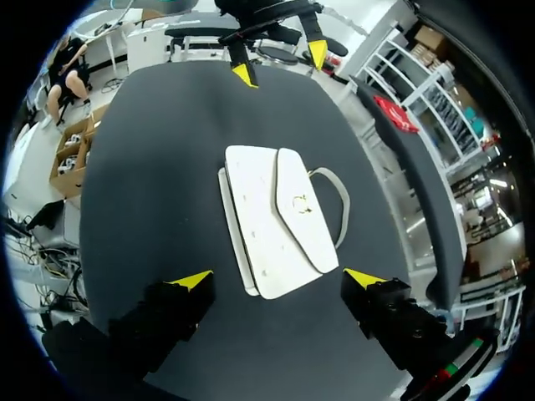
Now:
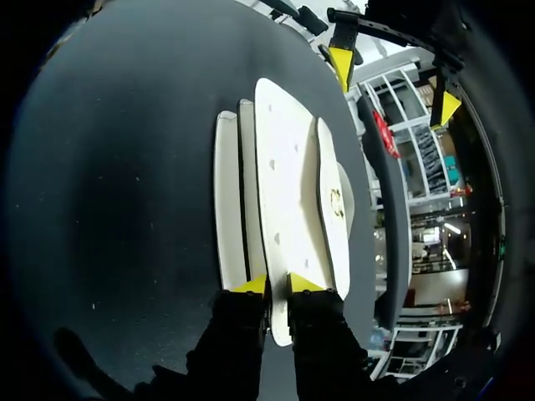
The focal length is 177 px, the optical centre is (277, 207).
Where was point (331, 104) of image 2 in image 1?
[315, 116]
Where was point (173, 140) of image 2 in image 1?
[194, 198]
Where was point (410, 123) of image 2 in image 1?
[419, 90]
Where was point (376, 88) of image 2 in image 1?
[377, 69]
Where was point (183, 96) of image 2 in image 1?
[191, 169]
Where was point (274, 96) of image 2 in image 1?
[237, 155]
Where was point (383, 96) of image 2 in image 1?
[386, 73]
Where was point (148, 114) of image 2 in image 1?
[175, 187]
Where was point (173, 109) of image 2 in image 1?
[188, 179]
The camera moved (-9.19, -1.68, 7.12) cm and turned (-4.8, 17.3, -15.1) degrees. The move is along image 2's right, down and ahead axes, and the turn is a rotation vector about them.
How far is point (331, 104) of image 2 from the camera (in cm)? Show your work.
Same point in image 1: (315, 116)
Lens distortion: too large to triangulate
Depth by eye ≈ 36.8 cm
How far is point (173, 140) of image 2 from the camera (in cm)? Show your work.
Same point in image 1: (194, 198)
Lens distortion: too large to triangulate
Depth by eye ≈ 11.7 cm
